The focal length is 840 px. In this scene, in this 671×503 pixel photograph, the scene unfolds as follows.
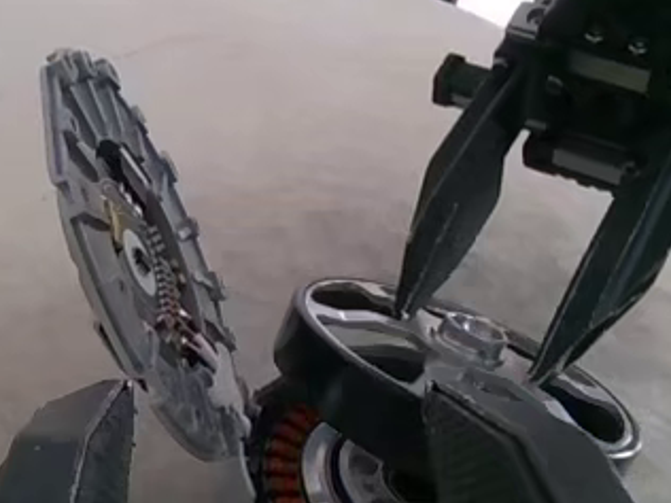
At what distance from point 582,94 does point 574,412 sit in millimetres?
79

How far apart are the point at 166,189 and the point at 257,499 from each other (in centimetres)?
7.1

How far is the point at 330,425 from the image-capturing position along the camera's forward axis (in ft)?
0.600

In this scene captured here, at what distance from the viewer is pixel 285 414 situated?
18.6 cm

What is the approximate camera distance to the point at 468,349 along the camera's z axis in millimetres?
207

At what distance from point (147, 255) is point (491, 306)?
0.173 metres

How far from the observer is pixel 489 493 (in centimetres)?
8.3

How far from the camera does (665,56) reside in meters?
0.209

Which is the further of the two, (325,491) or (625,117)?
(625,117)

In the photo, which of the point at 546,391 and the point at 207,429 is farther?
the point at 546,391

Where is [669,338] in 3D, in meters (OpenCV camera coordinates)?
(0.120, 0.033, 0.324)

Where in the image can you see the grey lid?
(130, 281)

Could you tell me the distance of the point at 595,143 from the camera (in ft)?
0.753

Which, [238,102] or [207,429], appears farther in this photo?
[238,102]

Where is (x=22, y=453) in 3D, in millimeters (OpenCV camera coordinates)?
(-29, 19, 74)

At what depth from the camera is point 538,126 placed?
235mm

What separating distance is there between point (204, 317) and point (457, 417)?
9.2cm

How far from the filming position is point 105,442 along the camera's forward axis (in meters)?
0.083
